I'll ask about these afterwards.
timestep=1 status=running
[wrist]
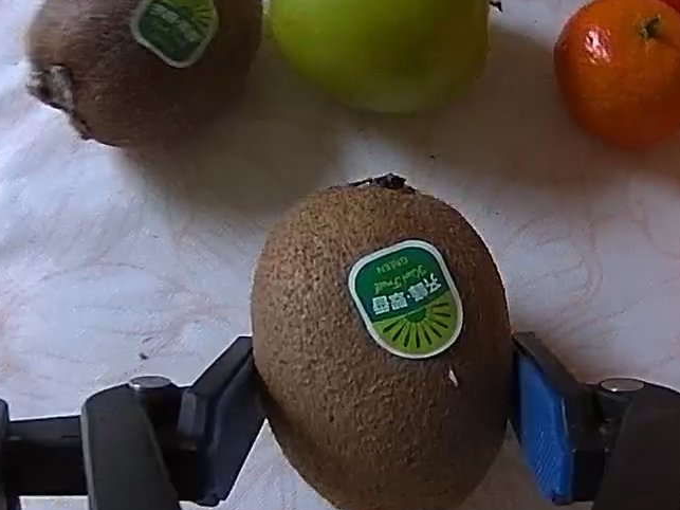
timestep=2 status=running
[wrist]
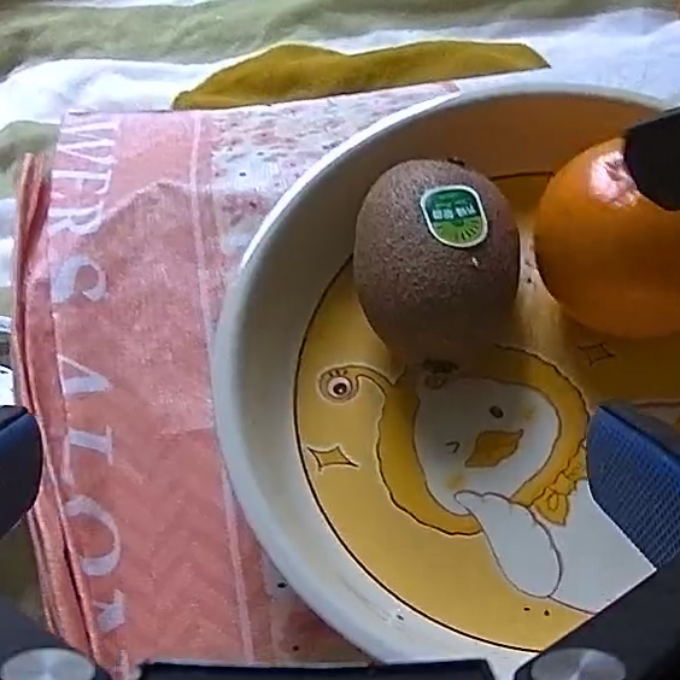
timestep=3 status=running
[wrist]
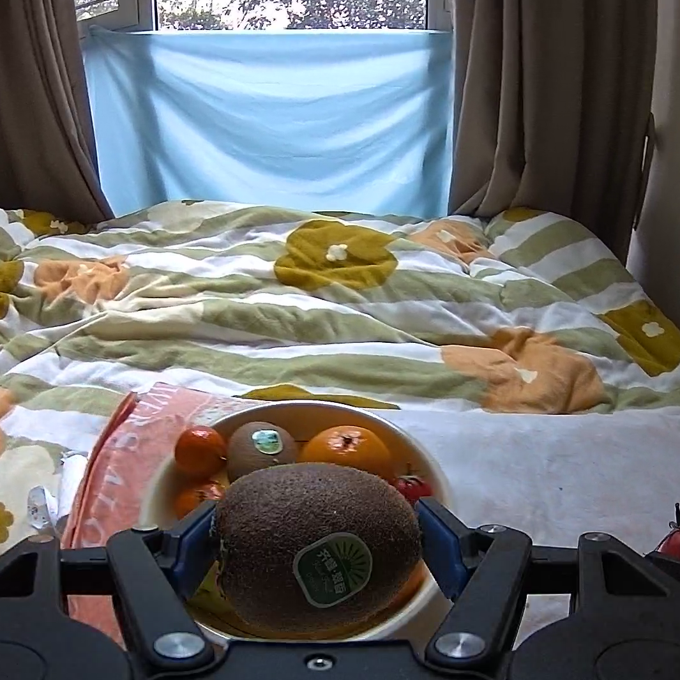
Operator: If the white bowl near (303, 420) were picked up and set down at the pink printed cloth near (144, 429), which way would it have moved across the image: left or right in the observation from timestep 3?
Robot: Left.
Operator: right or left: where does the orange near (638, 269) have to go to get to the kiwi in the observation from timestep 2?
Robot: Left.
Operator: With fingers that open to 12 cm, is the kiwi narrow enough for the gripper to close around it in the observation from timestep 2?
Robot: Yes.
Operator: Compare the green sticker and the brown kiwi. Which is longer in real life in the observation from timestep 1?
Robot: The brown kiwi.
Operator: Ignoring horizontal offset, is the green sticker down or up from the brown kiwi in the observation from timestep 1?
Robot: Up.
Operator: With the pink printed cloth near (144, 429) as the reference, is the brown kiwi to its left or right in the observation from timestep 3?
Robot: Right.
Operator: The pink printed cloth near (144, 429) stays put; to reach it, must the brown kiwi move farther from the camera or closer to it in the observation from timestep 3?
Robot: Farther.
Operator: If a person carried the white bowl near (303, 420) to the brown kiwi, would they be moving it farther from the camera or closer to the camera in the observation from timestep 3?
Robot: Closer.
